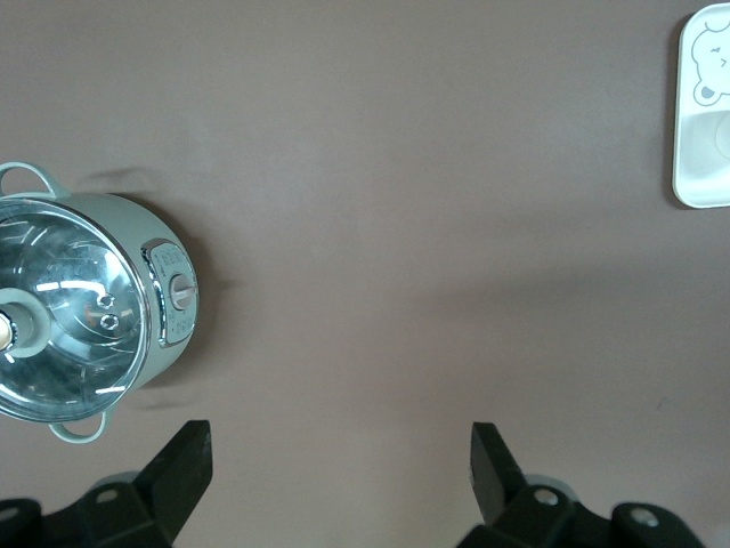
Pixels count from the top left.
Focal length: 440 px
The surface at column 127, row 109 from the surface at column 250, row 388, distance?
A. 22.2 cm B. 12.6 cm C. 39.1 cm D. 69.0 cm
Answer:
C. 39.1 cm
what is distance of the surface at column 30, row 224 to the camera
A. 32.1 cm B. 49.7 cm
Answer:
B. 49.7 cm
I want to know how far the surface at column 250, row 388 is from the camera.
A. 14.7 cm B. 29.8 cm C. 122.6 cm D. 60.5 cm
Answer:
D. 60.5 cm
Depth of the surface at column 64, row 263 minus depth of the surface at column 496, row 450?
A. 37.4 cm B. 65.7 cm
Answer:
A. 37.4 cm
